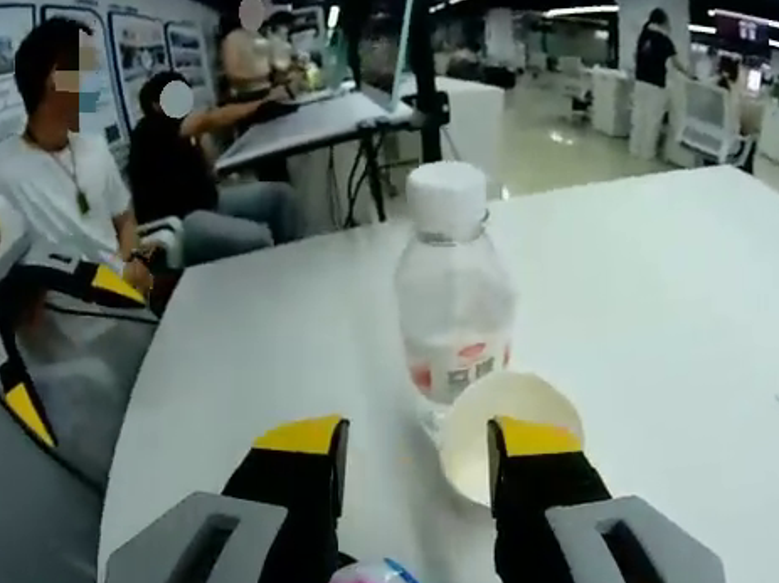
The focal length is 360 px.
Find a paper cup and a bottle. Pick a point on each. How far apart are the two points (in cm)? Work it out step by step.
Paper cup: at (510, 393), depth ≈ 16.6 cm
Bottle: at (453, 286), depth ≈ 15.0 cm
Offset across the image ≈ 6.7 cm
Depth offset = 16.6 − 15.0 = 1.6 cm
Distance = √(offset across the image² + depth offset²) = √(6.7² + 1.6²) = 6.9 cm
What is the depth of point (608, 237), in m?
0.42
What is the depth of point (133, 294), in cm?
21.4
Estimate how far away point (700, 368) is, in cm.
22.1
